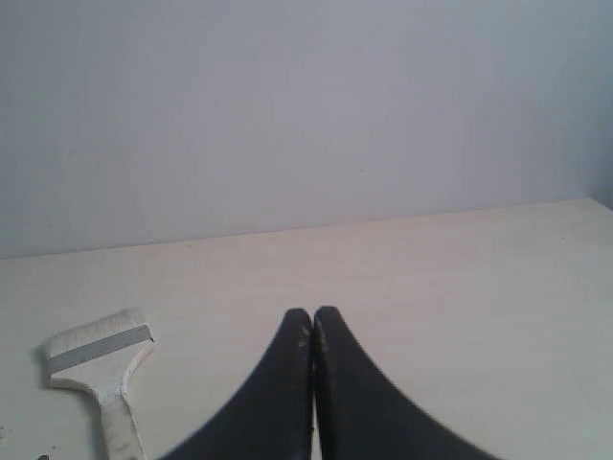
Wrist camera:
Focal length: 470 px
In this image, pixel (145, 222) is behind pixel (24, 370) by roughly 23.9 centimeters.
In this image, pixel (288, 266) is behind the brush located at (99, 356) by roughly 13.3 centimeters.
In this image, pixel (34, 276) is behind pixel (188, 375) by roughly 18.7 centimeters.
